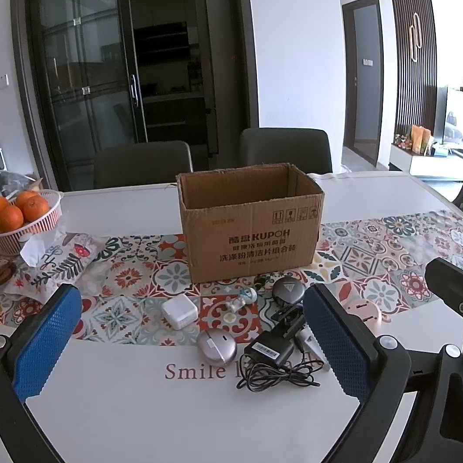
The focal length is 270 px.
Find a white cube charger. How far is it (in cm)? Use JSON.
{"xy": [179, 312], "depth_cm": 38.0}
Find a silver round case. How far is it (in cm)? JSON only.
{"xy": [217, 346], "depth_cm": 32.2}
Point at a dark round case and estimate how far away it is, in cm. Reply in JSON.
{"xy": [287, 289], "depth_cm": 39.7}
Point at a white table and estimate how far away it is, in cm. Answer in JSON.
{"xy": [177, 415], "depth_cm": 26.0}
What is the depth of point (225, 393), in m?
0.283
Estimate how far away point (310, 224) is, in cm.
42.2
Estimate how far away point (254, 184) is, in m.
0.541
